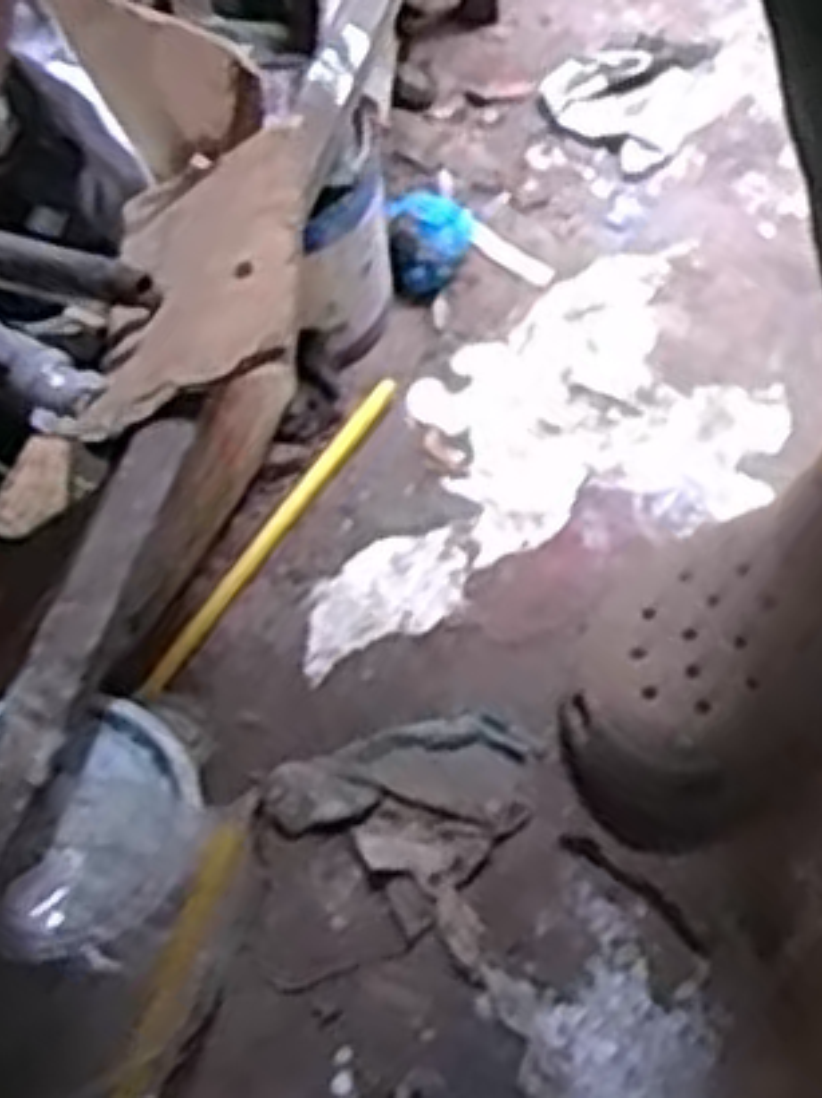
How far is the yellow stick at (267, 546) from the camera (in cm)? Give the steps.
Opposite edges: (395, 380), (140, 698)
Actual size ≈ 20.0 cm
Size in the image = sqrt((395 - 140)^2 + (698 - 380)^2) = 408 px
Focal length ≈ 1660 px
Depth = focal length * actual size / size in the image = 1660 * 20.0 / 408 = 81.4 cm
